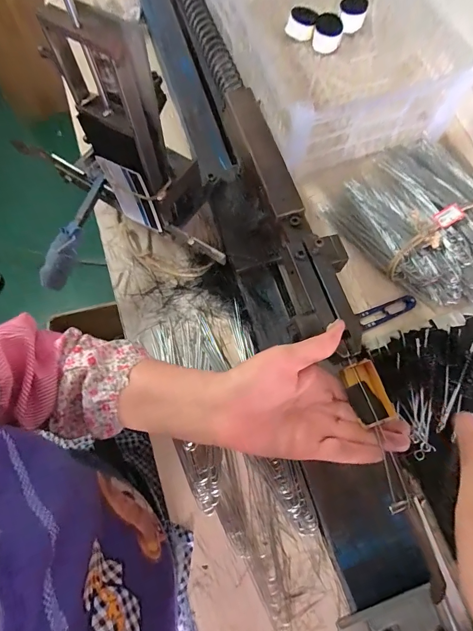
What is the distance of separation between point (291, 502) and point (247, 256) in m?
0.301

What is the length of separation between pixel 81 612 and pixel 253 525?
0.740 ft

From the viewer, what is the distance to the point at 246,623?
347 mm

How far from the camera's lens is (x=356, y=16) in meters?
0.627

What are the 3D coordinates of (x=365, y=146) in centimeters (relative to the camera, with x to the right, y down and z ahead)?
(19.5, -25.0, 54.8)

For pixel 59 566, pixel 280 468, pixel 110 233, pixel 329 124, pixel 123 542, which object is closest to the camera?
pixel 59 566

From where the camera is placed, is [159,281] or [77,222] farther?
[159,281]

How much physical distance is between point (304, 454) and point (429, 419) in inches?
8.62

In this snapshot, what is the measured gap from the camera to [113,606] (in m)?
0.221

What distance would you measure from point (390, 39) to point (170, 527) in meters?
0.780

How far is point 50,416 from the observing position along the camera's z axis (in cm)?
31.1

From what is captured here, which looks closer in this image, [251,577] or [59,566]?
[59,566]

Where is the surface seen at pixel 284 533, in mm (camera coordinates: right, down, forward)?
(54, 249, 376)

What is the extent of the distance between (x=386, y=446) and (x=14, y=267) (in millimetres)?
1405

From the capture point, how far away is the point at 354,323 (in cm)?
46.4

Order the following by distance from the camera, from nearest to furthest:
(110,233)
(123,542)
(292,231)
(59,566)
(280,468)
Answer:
(59,566) → (123,542) → (292,231) → (280,468) → (110,233)

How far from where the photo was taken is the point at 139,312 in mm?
476

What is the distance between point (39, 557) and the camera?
18.5cm

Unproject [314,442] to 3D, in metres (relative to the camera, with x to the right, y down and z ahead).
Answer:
(0.062, 0.103, 0.270)

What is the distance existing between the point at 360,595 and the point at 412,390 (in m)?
0.217

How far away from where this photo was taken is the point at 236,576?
0.361m

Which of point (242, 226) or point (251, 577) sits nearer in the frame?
point (251, 577)

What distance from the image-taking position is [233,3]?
673 mm
